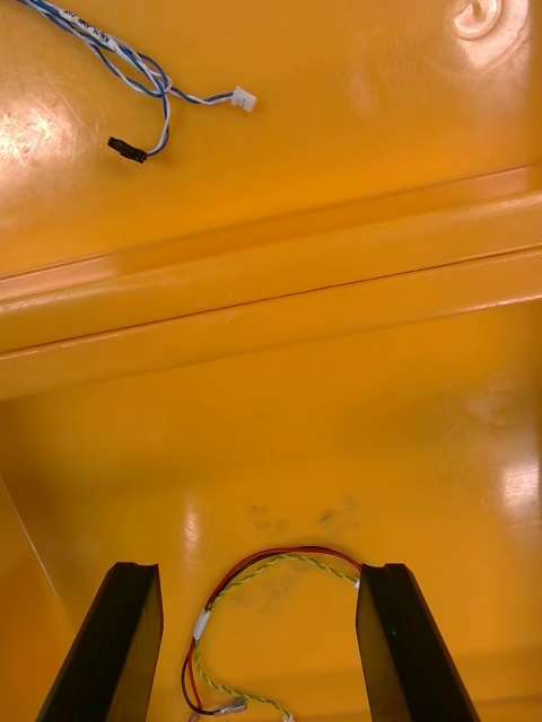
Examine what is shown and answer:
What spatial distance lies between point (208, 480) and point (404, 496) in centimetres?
9.9

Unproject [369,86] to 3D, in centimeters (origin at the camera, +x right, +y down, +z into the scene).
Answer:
(4.1, -10.2, 16.4)

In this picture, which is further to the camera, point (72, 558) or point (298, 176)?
point (72, 558)

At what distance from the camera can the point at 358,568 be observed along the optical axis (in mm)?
237

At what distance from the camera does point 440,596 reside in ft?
0.80

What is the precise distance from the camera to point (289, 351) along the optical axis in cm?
20.0

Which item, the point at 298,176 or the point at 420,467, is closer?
the point at 298,176

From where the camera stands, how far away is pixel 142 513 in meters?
0.23

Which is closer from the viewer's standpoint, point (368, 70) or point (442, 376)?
point (368, 70)

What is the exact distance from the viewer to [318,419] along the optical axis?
21.0 cm

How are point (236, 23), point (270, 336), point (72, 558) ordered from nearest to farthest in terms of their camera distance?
point (270, 336), point (236, 23), point (72, 558)

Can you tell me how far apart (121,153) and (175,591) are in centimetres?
22.3

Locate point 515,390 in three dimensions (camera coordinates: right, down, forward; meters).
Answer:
(0.116, 0.014, 0.202)

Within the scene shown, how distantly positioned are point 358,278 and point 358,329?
0.050 feet

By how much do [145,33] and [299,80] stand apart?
59mm

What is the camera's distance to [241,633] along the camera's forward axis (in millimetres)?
256

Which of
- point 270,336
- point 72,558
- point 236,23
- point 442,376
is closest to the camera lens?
point 270,336

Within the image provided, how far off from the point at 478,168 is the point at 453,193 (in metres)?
0.02

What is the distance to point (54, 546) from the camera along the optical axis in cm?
24.1

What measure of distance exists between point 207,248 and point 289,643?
0.23 metres

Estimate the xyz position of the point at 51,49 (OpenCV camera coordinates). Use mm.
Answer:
(-78, -116, 163)

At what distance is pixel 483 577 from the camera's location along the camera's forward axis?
0.24 m

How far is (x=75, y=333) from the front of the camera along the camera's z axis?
0.13m
